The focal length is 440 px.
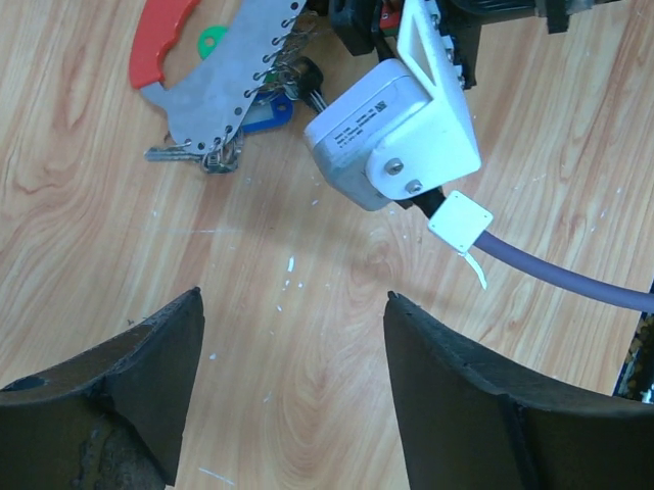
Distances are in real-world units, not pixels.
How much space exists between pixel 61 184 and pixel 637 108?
0.343 metres

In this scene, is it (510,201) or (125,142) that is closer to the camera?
(125,142)

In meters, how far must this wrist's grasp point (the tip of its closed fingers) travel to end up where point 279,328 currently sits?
0.113

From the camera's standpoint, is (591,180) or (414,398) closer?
(414,398)

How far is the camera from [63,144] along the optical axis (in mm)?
242

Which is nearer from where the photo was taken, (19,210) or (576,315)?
(19,210)

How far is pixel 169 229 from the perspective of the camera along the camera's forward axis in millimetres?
249

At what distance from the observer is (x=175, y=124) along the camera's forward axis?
0.241m

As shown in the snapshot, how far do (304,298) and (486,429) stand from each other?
189mm

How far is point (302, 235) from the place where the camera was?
0.842 ft

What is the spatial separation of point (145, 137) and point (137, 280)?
0.082m

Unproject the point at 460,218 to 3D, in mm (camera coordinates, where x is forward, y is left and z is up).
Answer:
(166, -49, 10)

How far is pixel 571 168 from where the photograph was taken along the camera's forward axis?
0.897 ft

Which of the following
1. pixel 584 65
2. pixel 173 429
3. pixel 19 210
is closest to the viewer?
pixel 173 429

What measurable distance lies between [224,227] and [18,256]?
0.390 ft

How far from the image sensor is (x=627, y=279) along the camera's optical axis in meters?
0.278

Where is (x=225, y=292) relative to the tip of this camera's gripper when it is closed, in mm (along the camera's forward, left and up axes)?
(104, 48, -9)

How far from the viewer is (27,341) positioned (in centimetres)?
24.1

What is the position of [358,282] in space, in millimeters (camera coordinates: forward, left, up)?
(260, -18, -22)

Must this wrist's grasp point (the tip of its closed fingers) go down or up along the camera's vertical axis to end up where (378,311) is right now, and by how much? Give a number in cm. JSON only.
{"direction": "down", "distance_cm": 2.1}

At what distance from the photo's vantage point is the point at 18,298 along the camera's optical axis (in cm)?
24.0

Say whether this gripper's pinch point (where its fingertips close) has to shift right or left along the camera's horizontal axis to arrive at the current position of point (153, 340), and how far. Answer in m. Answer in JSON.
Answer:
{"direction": "left", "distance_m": 0.027}

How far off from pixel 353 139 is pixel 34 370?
0.747ft

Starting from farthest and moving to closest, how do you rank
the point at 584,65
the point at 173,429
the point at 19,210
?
the point at 584,65
the point at 19,210
the point at 173,429

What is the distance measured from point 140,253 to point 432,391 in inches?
7.84

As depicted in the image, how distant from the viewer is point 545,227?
272 mm

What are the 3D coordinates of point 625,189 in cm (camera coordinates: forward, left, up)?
(27.7, -18.0, 3.4)
